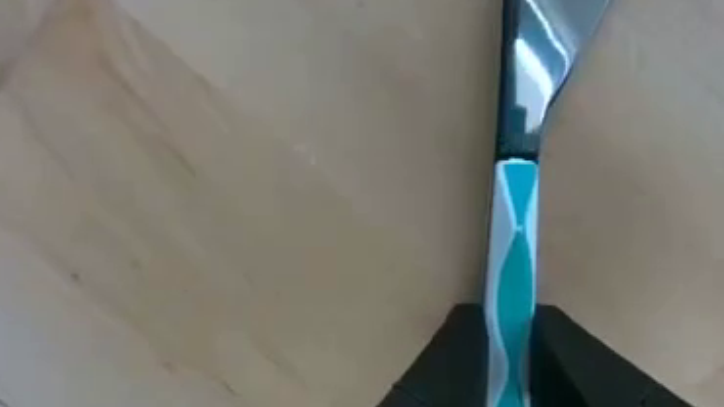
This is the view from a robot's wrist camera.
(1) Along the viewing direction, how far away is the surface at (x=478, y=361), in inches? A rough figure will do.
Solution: 3
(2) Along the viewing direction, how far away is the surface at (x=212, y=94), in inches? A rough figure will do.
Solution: 3
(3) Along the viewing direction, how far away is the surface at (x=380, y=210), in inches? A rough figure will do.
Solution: 3
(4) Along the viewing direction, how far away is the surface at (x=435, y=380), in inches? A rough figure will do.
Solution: 3
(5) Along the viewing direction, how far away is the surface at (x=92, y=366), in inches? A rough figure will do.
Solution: 4
